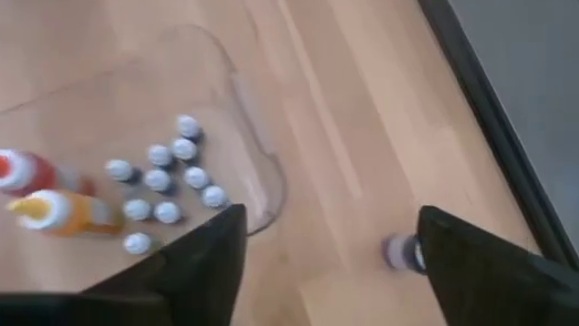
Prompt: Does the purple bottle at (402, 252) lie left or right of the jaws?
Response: Right.

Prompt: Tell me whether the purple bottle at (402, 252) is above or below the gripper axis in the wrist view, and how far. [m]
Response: 0.124 metres down.

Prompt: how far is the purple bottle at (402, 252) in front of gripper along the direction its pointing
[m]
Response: 0.179 metres.

